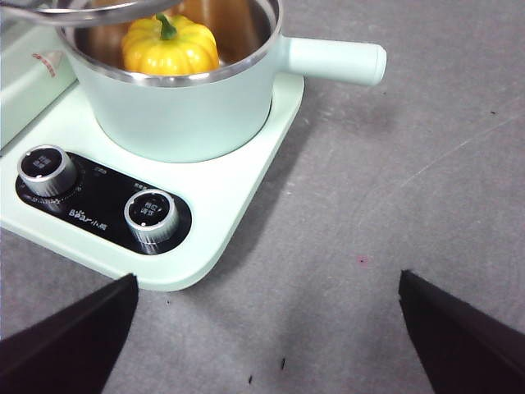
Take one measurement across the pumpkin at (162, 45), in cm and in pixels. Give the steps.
Actual span ≈ 7.4 cm
Edge pixels: (121, 45), (216, 45)
Span in pixels = 216 − 121 = 95 px
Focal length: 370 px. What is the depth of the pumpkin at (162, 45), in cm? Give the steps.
Depth = focal length × actual span / span in pixels = 370 × 7.4 / 95 = 28.8 cm
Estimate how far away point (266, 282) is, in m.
0.307
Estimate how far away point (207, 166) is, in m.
0.297
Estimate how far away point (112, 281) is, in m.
0.297
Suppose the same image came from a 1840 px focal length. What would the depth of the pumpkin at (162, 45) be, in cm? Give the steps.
Depth = focal length × actual span / span in pixels = 1840 × 7.4 / 95 = 143.3 cm
